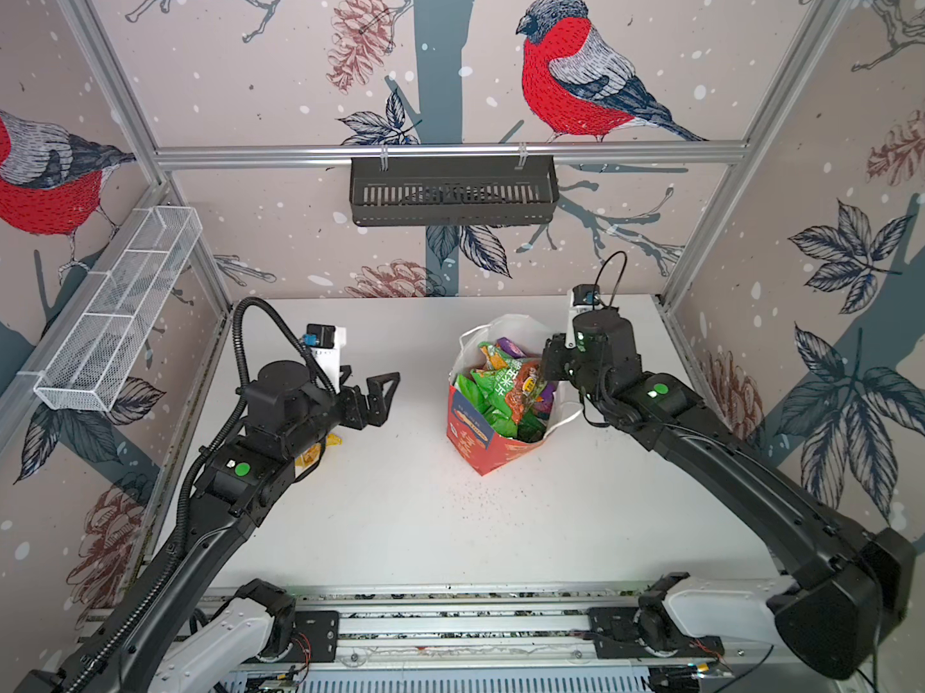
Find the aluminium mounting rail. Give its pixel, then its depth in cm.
(522, 629), 75.8 cm
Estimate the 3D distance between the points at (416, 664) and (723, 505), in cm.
51.8
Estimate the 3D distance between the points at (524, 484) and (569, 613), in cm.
22.4
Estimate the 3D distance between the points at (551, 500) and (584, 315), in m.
0.450
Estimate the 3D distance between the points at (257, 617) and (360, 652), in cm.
21.1
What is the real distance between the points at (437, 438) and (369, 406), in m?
0.366
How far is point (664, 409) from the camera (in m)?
0.521
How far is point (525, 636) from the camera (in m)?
0.758
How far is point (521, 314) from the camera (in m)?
0.784
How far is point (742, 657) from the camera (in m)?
0.727
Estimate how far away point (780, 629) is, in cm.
45.2
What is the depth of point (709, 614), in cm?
57.1
